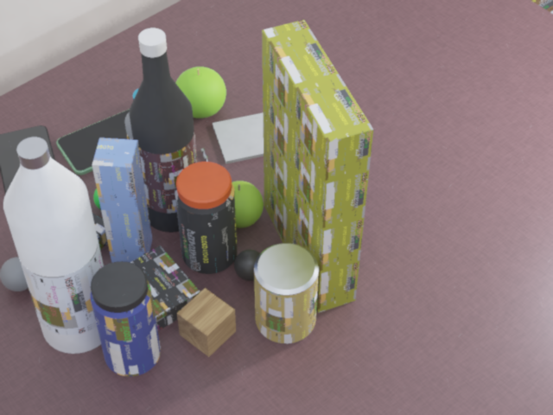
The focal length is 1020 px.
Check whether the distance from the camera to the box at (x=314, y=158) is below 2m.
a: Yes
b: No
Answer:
a
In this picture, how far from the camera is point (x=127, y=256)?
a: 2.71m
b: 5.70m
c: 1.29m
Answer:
c
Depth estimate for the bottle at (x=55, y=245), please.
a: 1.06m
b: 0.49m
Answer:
a
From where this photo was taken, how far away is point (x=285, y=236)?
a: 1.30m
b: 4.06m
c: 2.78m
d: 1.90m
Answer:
a
